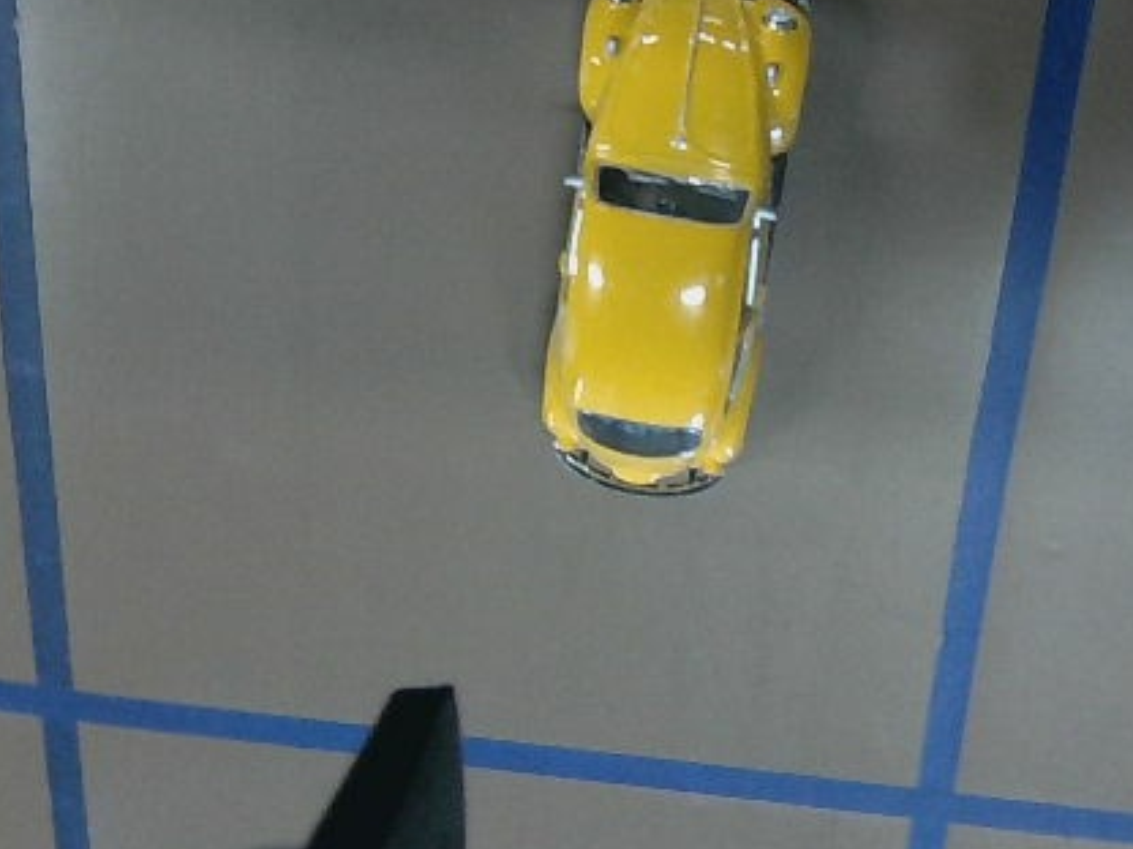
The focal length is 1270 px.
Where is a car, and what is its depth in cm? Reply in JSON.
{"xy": [695, 31], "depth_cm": 27.2}
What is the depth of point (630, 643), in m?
0.355
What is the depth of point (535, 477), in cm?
33.8
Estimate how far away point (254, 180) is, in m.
0.313
